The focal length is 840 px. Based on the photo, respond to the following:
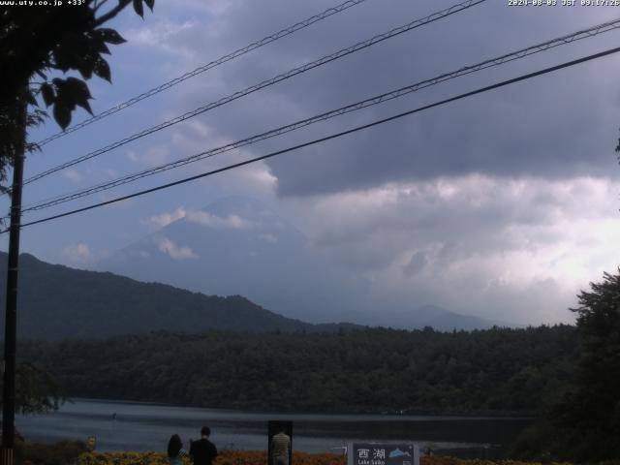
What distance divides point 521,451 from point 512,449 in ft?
1.49

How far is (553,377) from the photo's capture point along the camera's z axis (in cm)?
7475

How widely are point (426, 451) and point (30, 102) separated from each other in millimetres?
18930

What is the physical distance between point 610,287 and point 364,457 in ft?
68.4

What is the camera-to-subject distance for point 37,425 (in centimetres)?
6078

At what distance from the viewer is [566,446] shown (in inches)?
1228

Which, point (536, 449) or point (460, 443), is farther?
point (460, 443)

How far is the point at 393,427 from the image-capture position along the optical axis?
5828 cm

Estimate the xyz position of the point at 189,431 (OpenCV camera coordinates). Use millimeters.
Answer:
(-7423, 12252, 51656)

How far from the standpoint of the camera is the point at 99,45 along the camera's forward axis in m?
4.67

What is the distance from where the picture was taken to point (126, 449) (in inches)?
1393

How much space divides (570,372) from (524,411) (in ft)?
21.6

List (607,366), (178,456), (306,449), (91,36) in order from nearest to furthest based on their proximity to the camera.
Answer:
(91,36) → (178,456) → (607,366) → (306,449)

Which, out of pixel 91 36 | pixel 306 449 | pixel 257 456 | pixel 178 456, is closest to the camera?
pixel 91 36

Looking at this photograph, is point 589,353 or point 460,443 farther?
point 460,443

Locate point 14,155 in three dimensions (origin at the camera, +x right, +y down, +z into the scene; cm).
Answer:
(-331, -86, 939)

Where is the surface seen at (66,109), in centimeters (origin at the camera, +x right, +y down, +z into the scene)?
(-132, -67, 456)

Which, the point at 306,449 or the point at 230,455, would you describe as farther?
the point at 306,449

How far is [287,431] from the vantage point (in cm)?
1634

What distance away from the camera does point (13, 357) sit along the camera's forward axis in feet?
60.8

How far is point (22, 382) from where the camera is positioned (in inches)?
915

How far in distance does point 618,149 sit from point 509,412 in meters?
60.4

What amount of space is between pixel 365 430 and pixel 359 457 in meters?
40.7
